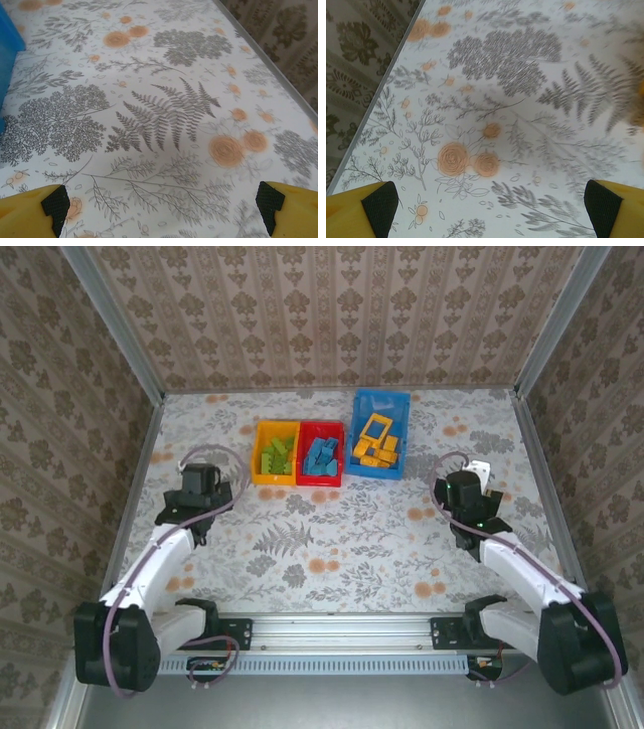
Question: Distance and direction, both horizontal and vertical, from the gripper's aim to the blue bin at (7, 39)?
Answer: Translate 20.9 cm to the left and 5.9 cm up.

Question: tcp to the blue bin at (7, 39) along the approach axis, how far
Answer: I'd say 21.7 cm.

